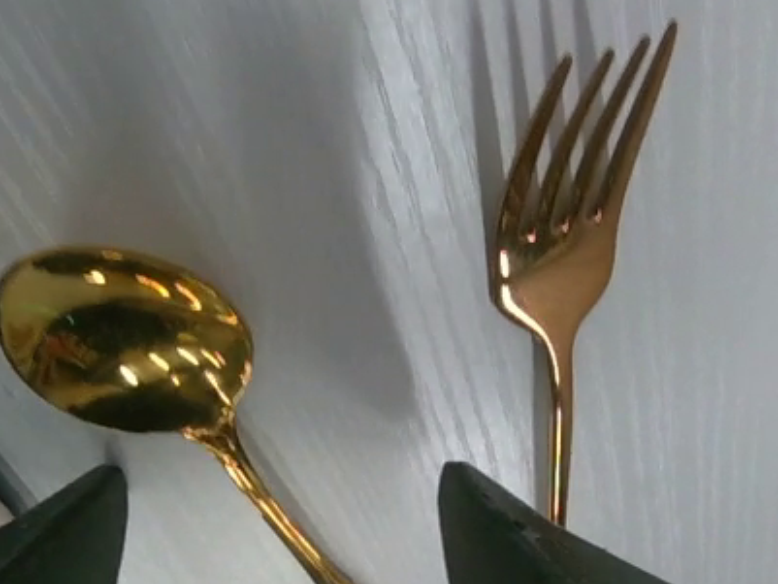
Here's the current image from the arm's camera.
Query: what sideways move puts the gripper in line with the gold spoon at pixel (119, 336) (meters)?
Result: left: 0.022
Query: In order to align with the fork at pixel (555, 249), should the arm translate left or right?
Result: right
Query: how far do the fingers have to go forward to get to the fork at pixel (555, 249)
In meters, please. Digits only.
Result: 0.023
